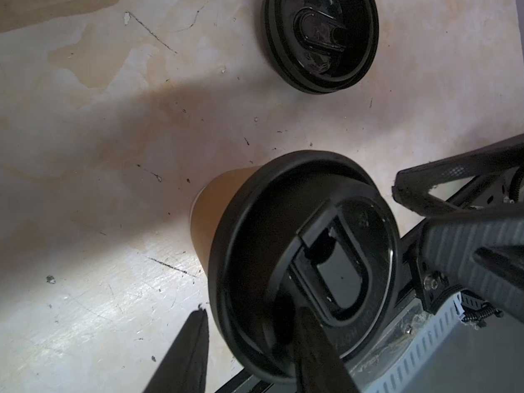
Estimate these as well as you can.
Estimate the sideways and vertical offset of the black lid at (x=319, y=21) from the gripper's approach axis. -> Right by 5.5 centimetres; up by 8.6 centimetres
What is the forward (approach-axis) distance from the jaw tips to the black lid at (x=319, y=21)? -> Roughly 17.3 centimetres
